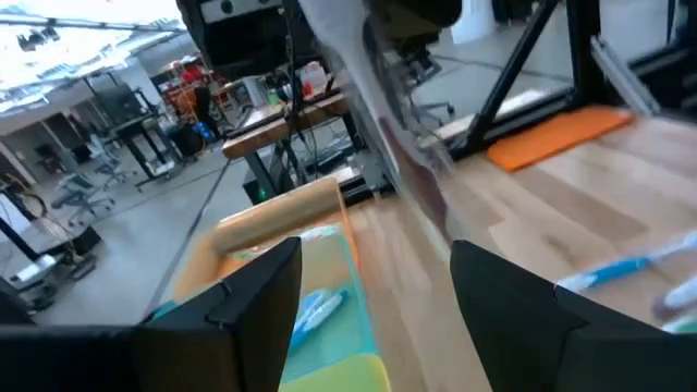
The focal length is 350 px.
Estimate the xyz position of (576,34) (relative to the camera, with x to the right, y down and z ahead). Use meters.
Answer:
(0.381, -0.279, 0.589)

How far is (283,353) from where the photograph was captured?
87 millimetres

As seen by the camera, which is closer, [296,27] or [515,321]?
[515,321]

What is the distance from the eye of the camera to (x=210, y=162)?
16.397 ft

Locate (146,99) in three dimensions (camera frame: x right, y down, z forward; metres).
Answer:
(-2.781, -1.352, 4.757)

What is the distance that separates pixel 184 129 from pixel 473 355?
5390 millimetres

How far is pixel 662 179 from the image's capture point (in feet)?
1.320

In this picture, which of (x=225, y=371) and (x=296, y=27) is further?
(x=296, y=27)

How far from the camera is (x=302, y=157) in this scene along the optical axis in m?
2.836

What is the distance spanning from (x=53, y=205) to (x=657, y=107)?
518.2 centimetres

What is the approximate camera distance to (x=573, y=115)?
23.93 inches

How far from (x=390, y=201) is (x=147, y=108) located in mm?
5174

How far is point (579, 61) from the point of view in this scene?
605mm

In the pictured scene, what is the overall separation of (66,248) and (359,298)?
13.284ft

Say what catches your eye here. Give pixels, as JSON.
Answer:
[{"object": "hanging toothbrush", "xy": [381, 120]}]

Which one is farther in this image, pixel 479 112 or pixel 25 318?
pixel 25 318

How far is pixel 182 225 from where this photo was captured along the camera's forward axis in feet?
10.777

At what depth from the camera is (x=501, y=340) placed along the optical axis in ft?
0.263
